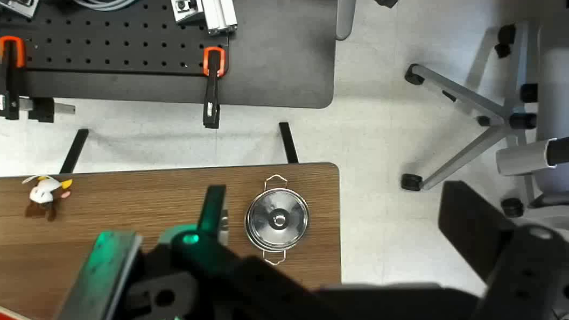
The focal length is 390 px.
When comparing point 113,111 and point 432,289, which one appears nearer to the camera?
point 432,289

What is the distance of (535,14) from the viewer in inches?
53.68

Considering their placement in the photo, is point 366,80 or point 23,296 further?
point 366,80

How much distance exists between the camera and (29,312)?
616 millimetres

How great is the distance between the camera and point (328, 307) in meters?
0.081

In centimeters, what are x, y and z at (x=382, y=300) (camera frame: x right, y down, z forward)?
(2.3, 3.3, 9.4)

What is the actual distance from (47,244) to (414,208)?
1130mm

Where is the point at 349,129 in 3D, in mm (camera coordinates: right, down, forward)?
(218, -104, 1345)

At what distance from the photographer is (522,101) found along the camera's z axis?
121.0 cm

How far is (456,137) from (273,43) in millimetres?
1001

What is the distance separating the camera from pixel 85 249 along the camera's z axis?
0.613 m

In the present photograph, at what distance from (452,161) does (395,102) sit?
27.2 cm

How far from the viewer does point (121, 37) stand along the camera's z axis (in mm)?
539

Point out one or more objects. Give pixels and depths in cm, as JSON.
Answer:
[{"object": "lidded metal pot", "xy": [278, 219], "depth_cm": 60.7}]

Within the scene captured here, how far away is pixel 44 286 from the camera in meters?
0.614

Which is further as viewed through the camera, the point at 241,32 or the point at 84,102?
the point at 84,102

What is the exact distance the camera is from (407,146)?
1371 mm

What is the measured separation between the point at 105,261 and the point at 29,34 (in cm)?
55.3
